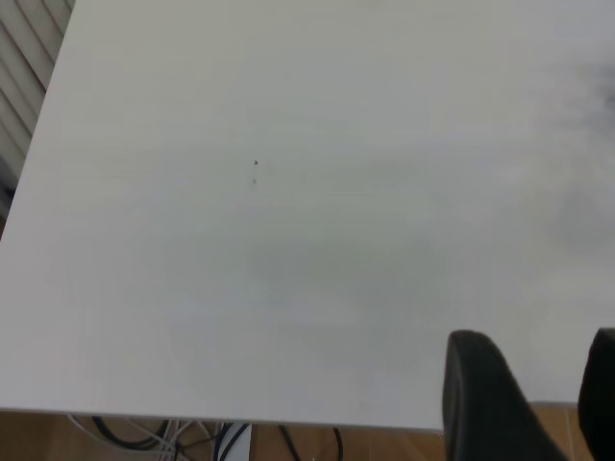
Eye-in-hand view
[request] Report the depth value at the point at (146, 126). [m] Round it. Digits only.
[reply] 0.57
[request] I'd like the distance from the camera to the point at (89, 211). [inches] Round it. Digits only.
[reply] 21
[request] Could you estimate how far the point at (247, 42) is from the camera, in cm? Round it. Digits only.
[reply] 62
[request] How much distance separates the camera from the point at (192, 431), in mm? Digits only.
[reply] 1460
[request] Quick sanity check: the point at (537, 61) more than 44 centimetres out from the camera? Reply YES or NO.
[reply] YES.
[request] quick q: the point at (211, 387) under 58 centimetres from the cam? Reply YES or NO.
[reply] YES.
